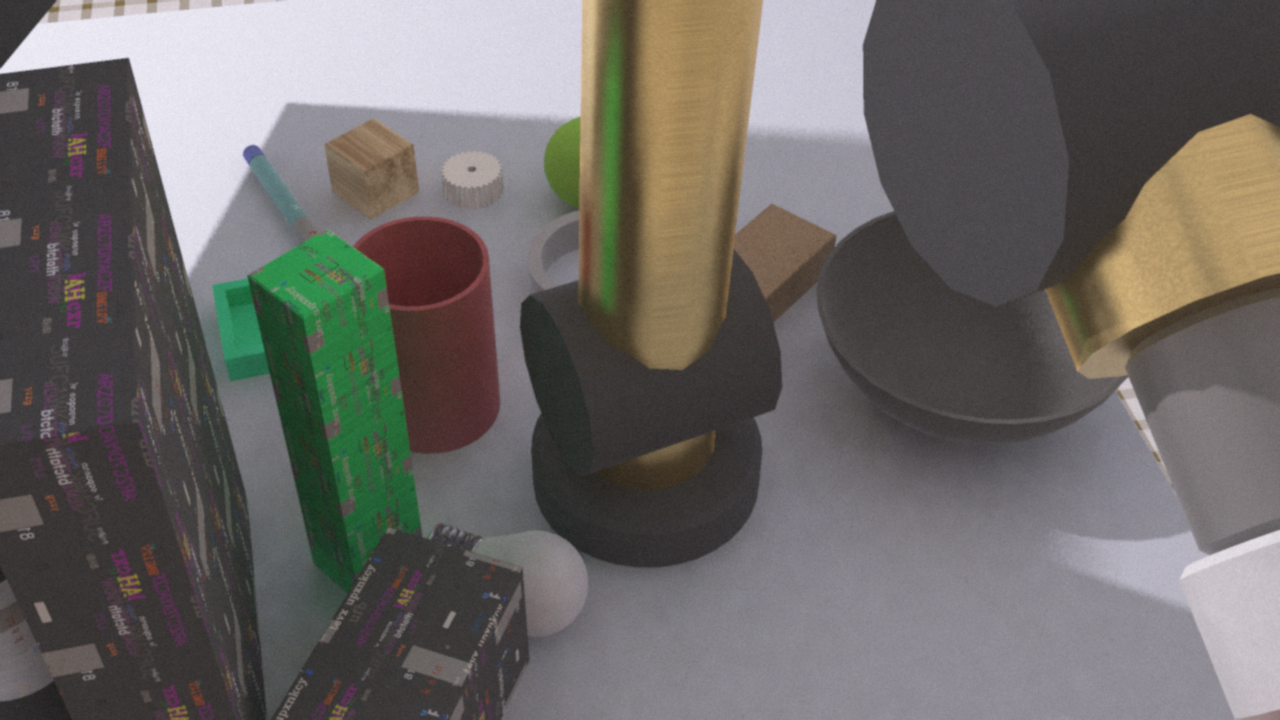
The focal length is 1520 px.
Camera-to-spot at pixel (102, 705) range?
22.4 inches
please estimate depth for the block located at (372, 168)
37.5 inches
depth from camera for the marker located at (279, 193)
38.5 inches
